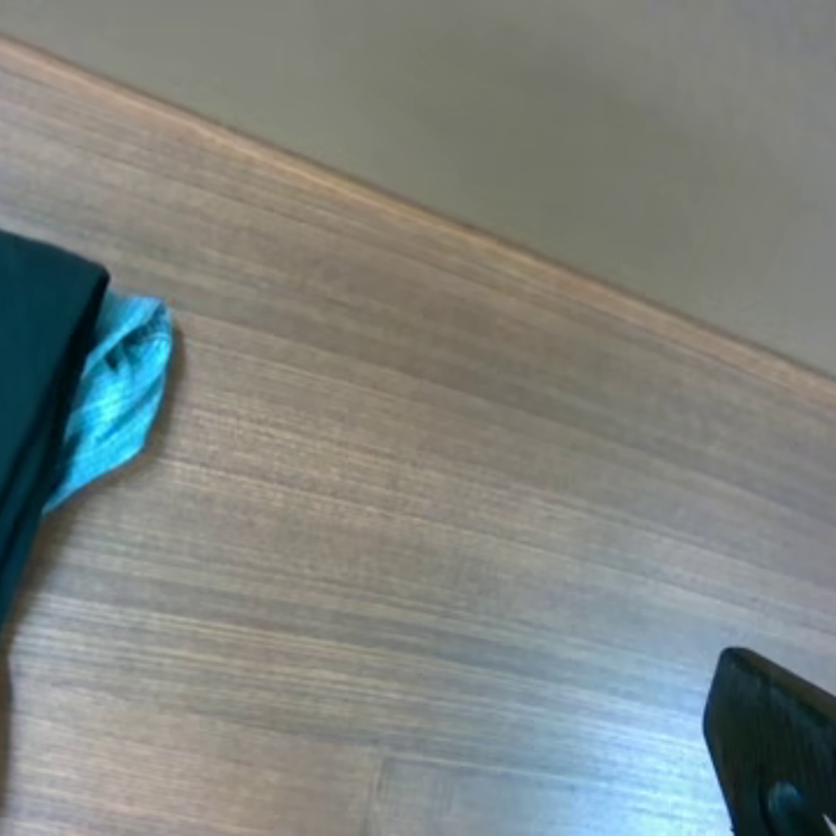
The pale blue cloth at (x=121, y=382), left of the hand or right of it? Left
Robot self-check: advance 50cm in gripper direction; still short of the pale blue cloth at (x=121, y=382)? No
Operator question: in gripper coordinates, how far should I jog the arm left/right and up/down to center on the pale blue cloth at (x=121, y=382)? 9.5cm to the left, 5.2cm down
